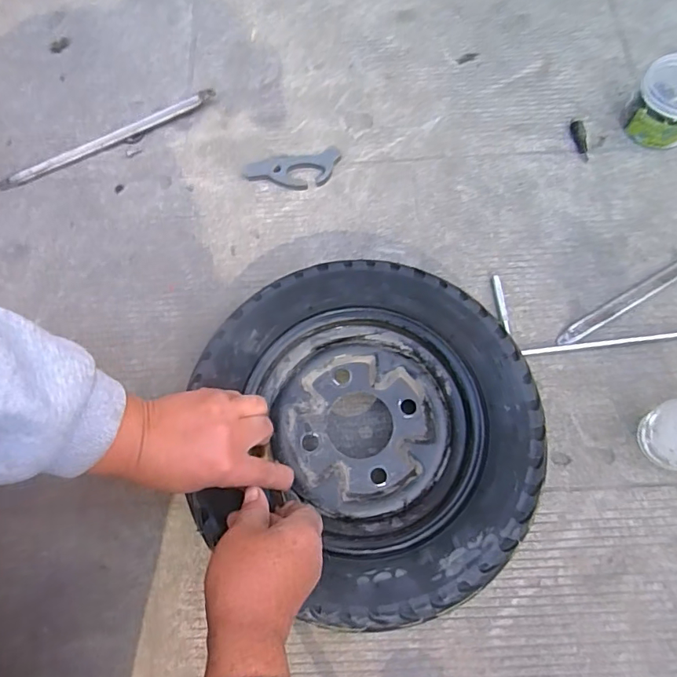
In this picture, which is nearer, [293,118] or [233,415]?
[233,415]

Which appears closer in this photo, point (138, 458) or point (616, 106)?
point (138, 458)

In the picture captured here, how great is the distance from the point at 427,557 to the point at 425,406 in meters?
0.131

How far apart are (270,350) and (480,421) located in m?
0.203

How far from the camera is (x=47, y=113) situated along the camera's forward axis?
0.649 meters

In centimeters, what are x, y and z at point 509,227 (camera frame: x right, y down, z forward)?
(20.0, -13.0, 57.0)

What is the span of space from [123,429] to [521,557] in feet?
1.214

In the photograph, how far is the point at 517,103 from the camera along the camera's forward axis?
635 millimetres

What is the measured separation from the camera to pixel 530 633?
0.433 meters

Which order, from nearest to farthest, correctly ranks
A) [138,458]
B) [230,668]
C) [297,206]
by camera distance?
[230,668] < [138,458] < [297,206]

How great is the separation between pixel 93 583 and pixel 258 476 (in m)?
0.232

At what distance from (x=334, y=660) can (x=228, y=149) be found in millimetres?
578

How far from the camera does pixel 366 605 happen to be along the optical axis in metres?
0.380

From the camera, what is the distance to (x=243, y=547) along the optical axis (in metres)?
0.309

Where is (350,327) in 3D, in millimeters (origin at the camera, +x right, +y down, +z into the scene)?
(12, -11, 483)

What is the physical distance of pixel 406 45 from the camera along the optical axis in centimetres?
67.1

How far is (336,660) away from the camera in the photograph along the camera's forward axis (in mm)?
435

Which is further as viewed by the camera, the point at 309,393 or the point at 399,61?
the point at 399,61

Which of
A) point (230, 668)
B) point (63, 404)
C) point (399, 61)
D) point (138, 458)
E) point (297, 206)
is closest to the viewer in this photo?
point (230, 668)

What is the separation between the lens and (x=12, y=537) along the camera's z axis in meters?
0.476

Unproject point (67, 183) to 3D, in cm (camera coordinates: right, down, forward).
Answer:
(-33.9, -19.5, 61.1)

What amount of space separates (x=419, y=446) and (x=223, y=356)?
199 mm

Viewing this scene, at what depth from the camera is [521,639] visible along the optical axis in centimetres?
43.2
